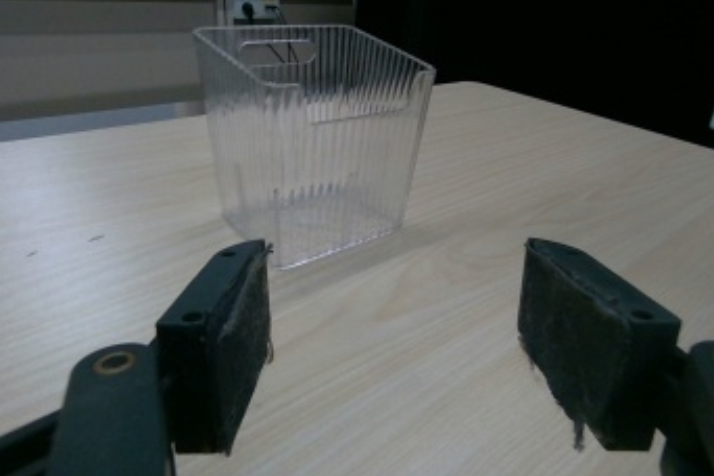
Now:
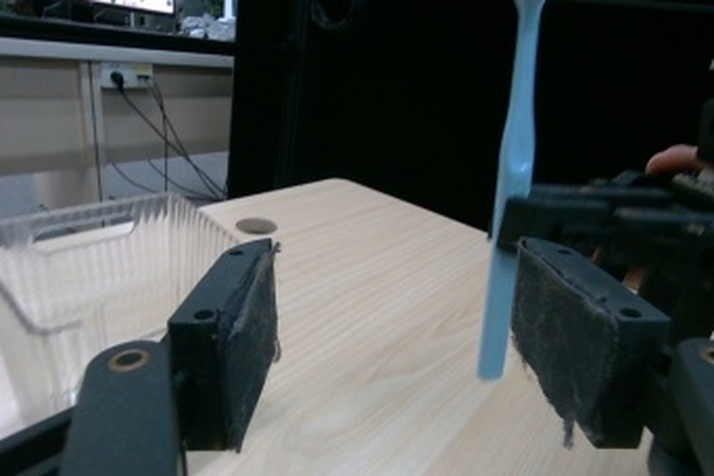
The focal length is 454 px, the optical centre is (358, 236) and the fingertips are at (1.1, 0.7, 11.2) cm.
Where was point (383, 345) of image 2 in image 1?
[535, 201]
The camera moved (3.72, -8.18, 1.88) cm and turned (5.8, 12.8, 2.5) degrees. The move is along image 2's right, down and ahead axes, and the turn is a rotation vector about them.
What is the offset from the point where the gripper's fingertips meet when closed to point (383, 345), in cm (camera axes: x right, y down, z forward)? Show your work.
Match in image 1: (535, 201)
Lens distortion: small
With the camera's turn undone = (535, 201) rotated by (-5.8, -12.8, -2.5) degrees = (425, 243)
Disparity in y = 243 - 345 = -102 px
Pixels from centre = 243 - 236 = 7 px
Depth = (focal length * move down - pixels from centre * move ahead) / disparity = (454 * (-8.18) - 7 * 1.88) / (-102) = (-3713.72 - 13.16) / (-102) = -3726.88 / (-102) = 36.5 cm
Right of the camera = (x - centre x) * depth / focal length = (383 - 358) * 36.5 / 454 = 2.0 cm
Down from the camera = (y - centre y) * depth / focal length = (345 - 236) * 36.5 / 454 = 8.8 cm
From the fingertips = (right, down, depth) - fingertips = (2.0, 8.8, 36.5) - (1.1, 0.7, 11.2) = (0.9, 8.1, 25.3) cm
Would closing now pinch that exact spot? no
